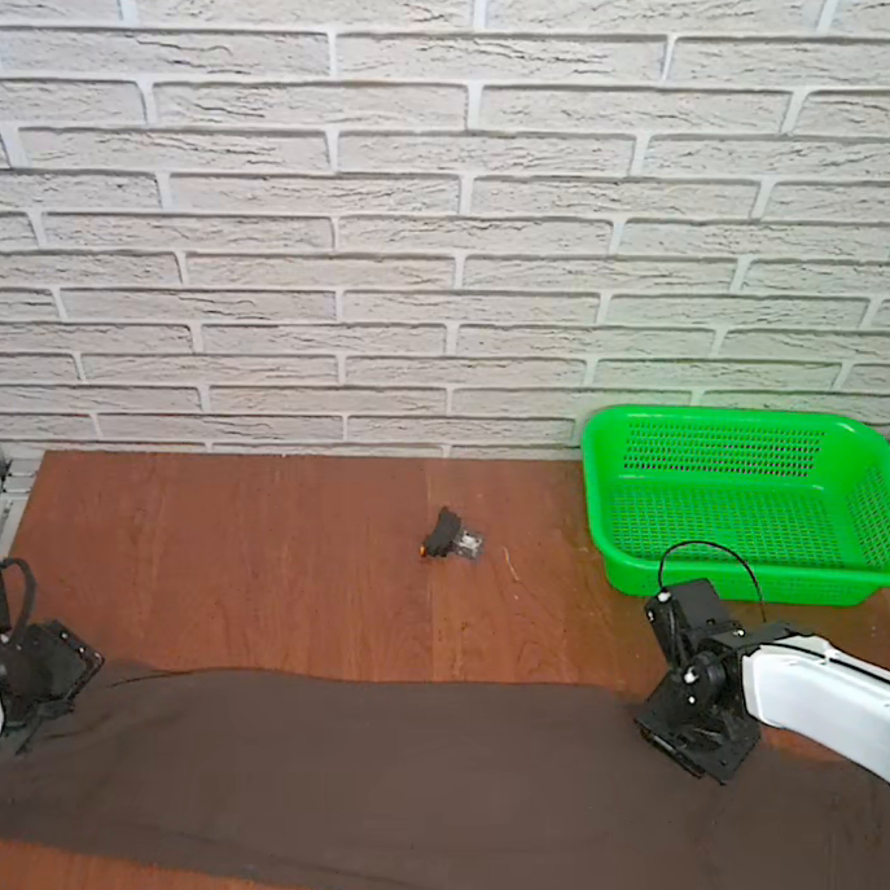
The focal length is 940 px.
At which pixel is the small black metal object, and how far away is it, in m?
(447, 536), 1.155 m
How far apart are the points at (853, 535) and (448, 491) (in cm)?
51.0
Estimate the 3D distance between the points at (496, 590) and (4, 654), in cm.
61.2
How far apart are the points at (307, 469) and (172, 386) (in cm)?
20.2
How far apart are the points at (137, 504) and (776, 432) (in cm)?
82.5
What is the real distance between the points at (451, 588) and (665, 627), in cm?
34.3
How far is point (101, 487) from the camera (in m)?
1.23
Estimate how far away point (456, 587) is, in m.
1.13
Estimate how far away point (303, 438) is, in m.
1.25
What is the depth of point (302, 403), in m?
1.20
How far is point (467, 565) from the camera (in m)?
1.15
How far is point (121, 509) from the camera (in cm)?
119.7
